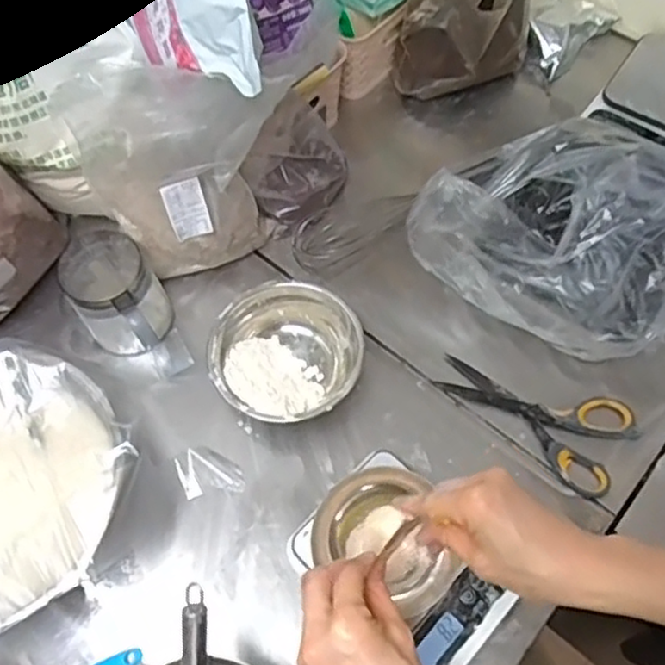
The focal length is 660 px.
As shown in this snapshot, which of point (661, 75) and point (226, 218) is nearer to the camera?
point (226, 218)

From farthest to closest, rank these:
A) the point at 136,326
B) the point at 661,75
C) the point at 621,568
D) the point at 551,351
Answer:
the point at 661,75 → the point at 551,351 → the point at 136,326 → the point at 621,568

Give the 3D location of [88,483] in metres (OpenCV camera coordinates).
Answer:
(-0.203, 0.126, 0.553)

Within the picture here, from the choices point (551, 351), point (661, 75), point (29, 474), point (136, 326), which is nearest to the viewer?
point (29, 474)

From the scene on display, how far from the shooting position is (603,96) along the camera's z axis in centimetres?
80.2

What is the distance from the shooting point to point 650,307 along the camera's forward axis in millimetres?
637

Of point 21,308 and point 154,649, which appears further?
point 21,308

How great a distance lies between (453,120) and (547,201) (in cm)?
22.5

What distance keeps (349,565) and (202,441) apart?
0.856ft

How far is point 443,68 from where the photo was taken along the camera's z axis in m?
0.790

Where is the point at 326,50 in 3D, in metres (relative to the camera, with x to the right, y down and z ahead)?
(-0.006, -0.310, 0.728)

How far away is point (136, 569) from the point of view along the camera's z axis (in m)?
0.610

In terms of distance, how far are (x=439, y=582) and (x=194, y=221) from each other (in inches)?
16.40

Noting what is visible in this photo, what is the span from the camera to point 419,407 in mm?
654

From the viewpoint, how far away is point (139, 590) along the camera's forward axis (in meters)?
0.606

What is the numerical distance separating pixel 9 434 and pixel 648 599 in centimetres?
51.5

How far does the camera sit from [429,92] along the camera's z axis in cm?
82.6

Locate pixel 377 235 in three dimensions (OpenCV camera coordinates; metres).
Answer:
(0.051, -0.110, 0.755)

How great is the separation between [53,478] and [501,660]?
40.6 centimetres

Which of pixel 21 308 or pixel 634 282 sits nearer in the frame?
pixel 634 282

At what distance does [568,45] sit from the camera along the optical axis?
0.849 metres

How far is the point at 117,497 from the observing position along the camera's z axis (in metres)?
0.552

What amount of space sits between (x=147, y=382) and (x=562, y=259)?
42.8 cm
